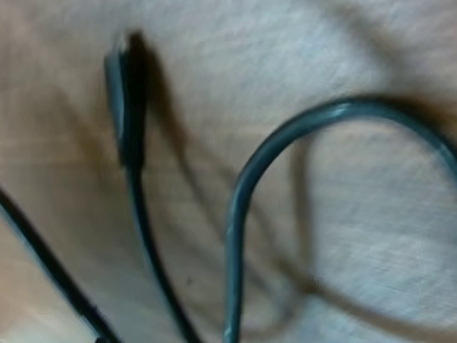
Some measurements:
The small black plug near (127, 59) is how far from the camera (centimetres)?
15.4 centimetres.
